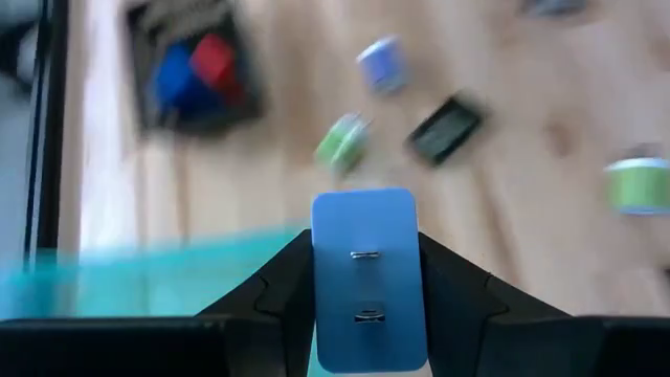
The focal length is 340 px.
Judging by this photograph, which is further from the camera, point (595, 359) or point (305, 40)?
point (305, 40)

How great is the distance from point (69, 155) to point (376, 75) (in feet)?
1.086

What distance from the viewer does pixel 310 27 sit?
1.138 ft

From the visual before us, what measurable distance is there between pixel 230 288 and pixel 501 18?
34.7 centimetres

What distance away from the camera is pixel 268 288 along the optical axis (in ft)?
0.223

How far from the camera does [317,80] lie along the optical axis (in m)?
0.330

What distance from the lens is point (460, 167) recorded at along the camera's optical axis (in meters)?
0.285

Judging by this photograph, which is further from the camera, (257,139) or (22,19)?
(22,19)

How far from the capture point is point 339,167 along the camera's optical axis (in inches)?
11.27

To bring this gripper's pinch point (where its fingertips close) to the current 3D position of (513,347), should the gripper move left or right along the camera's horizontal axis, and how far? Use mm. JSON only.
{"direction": "right", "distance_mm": 17}

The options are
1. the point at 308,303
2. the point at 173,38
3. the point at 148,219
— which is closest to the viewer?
the point at 308,303

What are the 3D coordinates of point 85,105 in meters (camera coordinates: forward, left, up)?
(0.371, 0.279, 0.095)

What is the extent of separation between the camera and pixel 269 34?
1.159ft

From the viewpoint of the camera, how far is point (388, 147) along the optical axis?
11.82 inches

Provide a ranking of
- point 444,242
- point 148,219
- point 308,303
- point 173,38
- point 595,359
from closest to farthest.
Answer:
point 595,359
point 308,303
point 444,242
point 148,219
point 173,38

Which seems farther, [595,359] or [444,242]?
[444,242]

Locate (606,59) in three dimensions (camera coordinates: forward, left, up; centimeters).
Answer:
(28.6, -23.0, 11.3)

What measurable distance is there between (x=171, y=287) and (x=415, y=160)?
0.801 feet

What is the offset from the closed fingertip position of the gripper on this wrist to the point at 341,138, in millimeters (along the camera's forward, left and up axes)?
(168, 6, 62)

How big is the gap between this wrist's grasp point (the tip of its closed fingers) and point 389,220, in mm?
25

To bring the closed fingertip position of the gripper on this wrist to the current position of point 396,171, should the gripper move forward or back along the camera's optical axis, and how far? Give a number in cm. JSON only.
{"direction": "forward", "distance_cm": 18.4}

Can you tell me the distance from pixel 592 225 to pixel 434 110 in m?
0.152

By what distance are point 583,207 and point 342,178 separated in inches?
7.55

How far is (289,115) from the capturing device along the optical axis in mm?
325

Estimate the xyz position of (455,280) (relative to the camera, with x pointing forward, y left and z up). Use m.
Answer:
(0.072, -0.025, -0.019)

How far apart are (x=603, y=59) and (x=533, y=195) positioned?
0.137m

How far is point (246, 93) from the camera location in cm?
29.9
